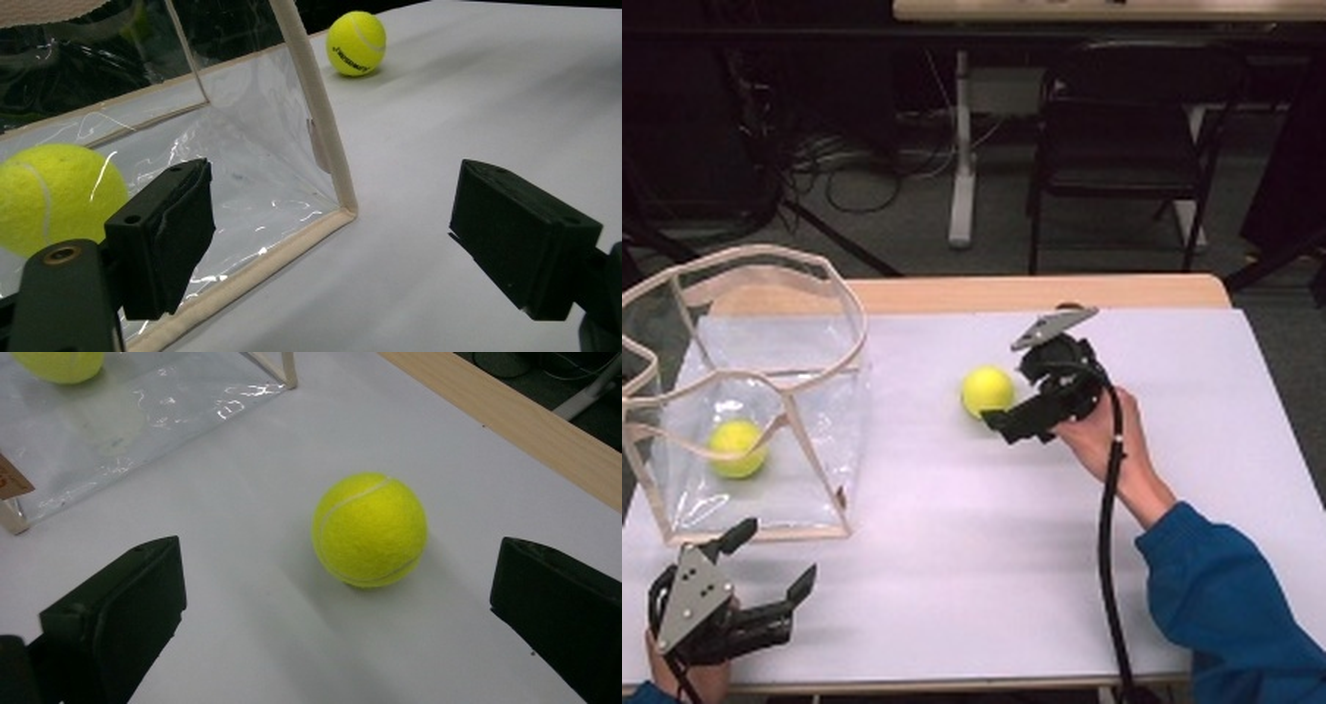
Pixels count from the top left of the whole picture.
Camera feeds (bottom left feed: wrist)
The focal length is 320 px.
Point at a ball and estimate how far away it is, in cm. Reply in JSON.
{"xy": [370, 528], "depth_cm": 15.7}
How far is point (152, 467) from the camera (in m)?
0.248
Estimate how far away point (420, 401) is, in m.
0.291
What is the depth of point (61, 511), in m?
0.228
